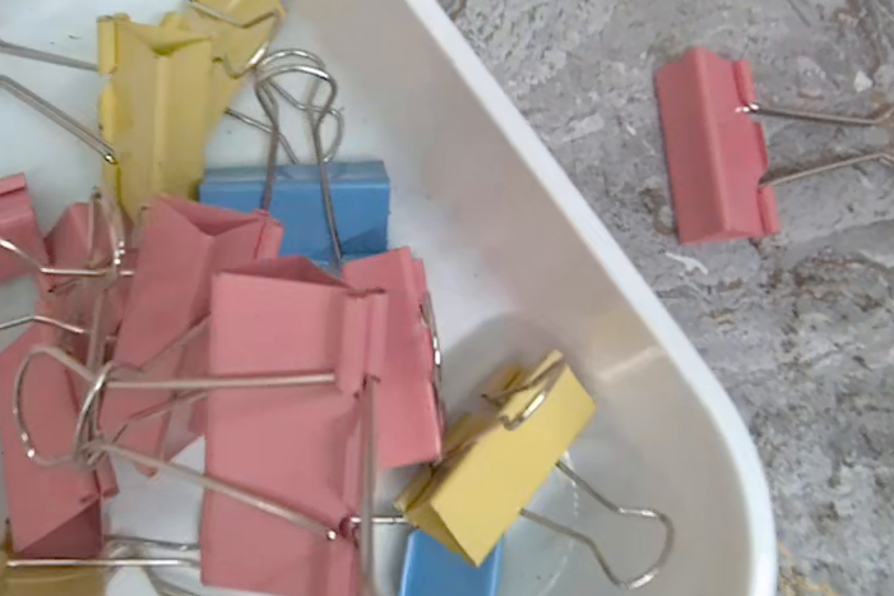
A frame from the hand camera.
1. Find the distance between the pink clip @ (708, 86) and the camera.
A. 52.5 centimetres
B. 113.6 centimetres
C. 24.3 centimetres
C.
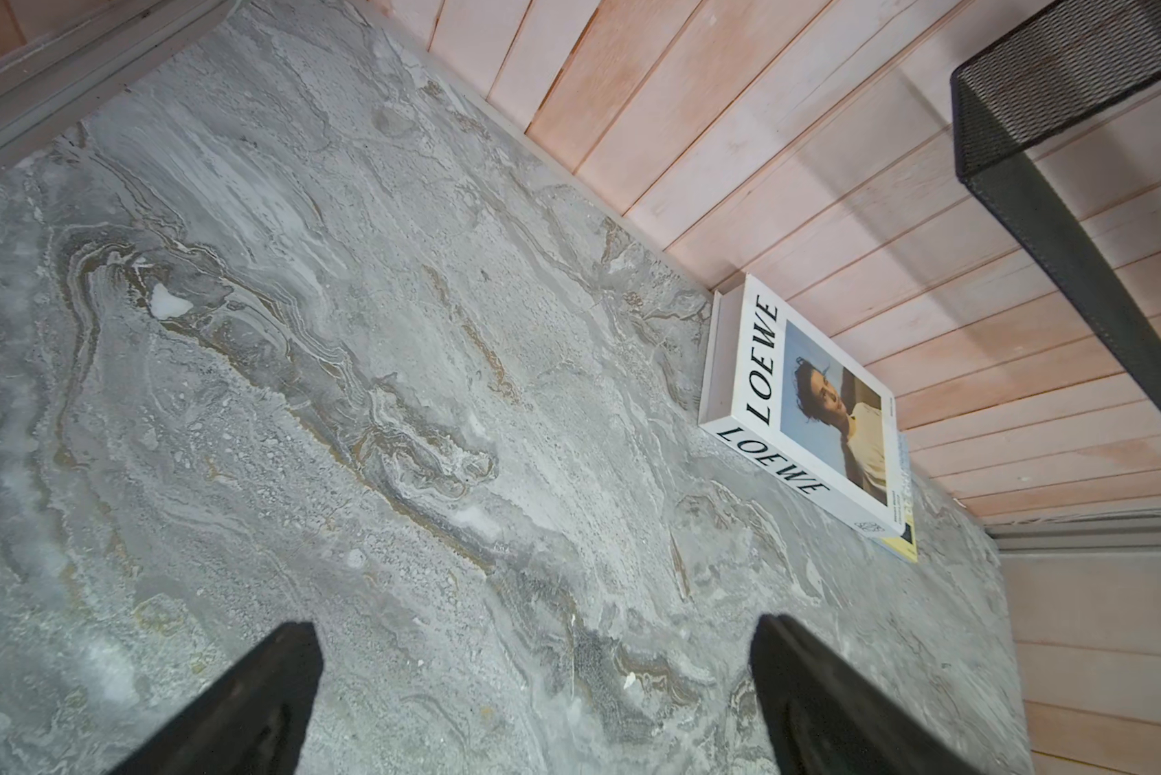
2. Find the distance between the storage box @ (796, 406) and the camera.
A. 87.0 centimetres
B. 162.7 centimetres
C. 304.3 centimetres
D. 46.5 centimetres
D.
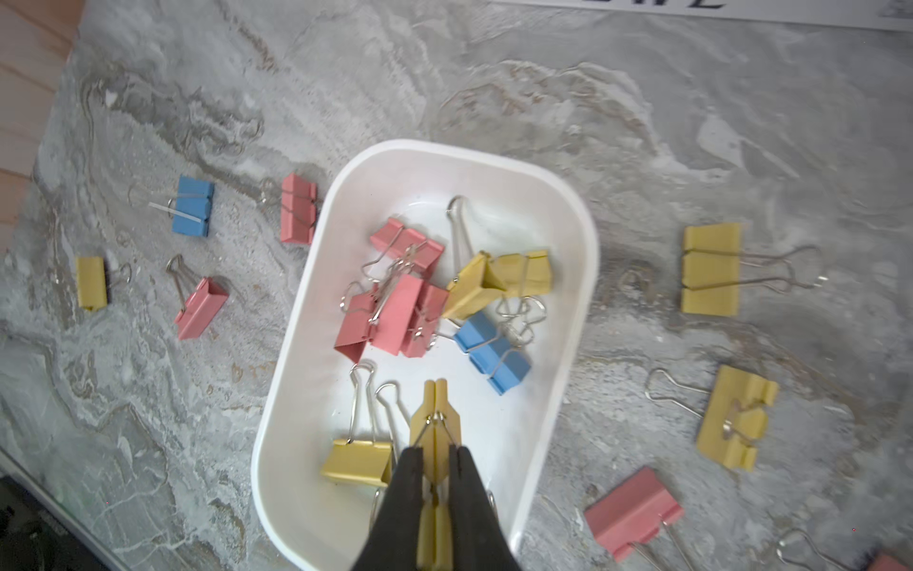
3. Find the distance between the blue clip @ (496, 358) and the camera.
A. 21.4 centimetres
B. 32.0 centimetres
A.
